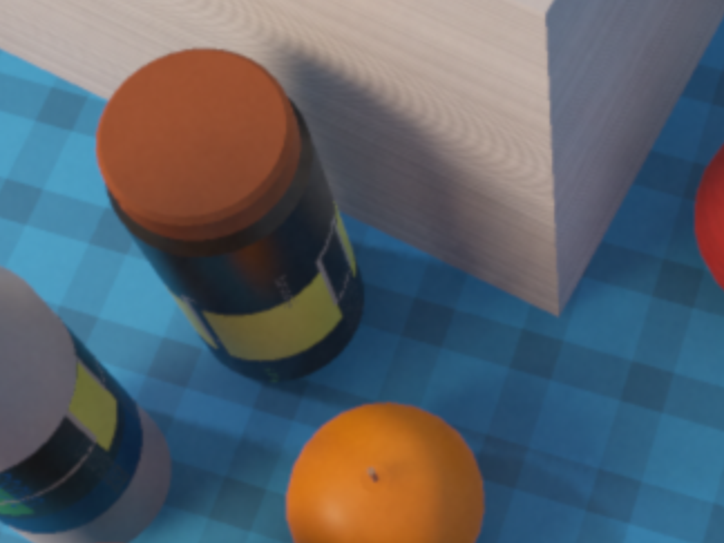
(1) The point at [318, 320] is less than 1000 mm from camera, true?
Solution: yes
(2) The jar located at [233, 211] is less than 700 mm from camera, true?
Solution: yes
(3) The point at [380, 410] is less than 350 mm from camera, true?
Solution: no
(4) The point at [253, 494] is less than 1000 mm from camera, true?
Solution: yes
(5) The point at [503, 166] is less than 800 mm from camera, true?
Solution: yes
